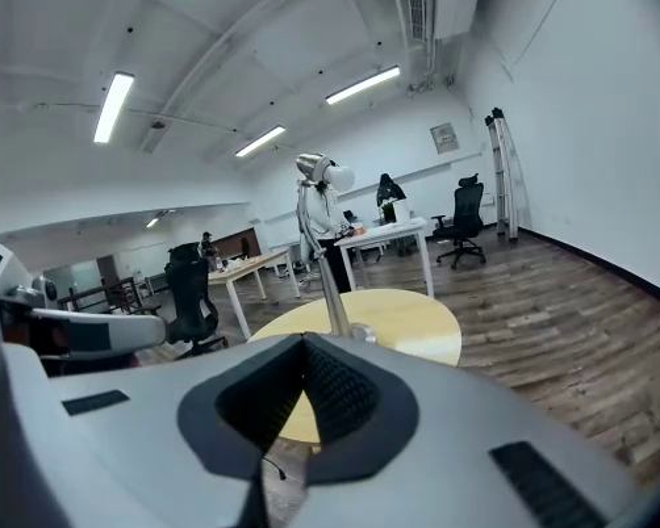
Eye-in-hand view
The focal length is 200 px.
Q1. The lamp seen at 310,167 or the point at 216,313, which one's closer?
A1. The lamp seen at 310,167 is nearer the lens.

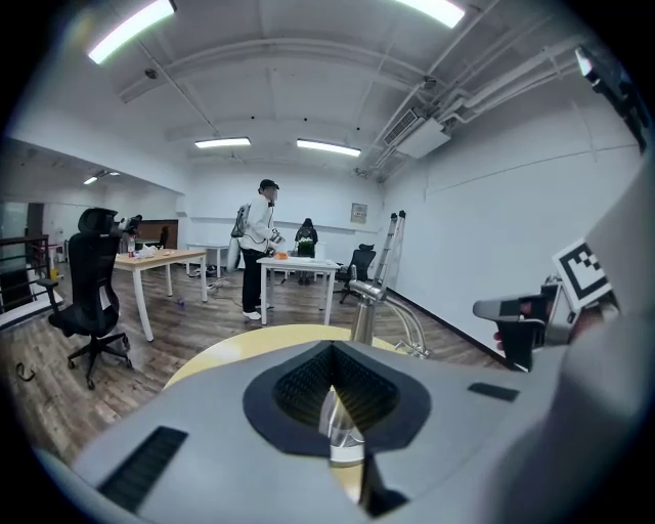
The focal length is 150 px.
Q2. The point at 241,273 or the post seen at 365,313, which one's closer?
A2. The post seen at 365,313 is nearer the lens.

